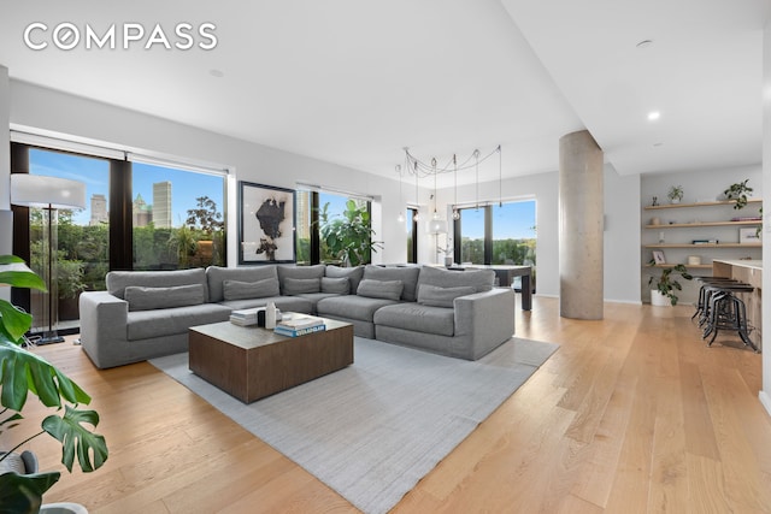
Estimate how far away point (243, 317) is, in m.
3.043
